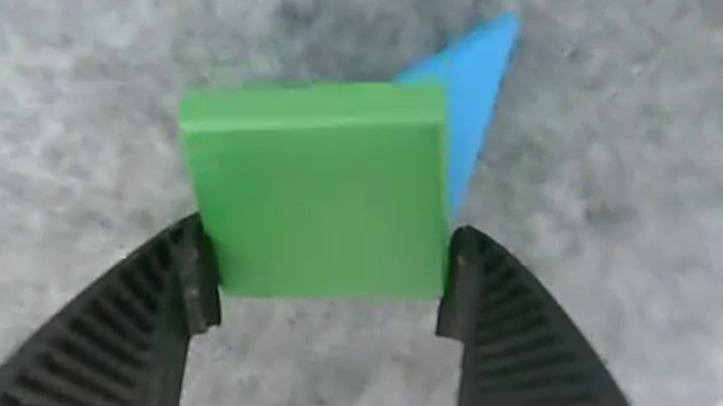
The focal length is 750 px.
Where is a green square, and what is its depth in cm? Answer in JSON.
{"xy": [314, 184], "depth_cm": 10.9}
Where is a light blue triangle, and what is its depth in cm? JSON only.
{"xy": [471, 83], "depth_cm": 12.1}
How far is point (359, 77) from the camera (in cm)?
13.3
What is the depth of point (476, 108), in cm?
12.1
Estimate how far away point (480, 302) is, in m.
0.107
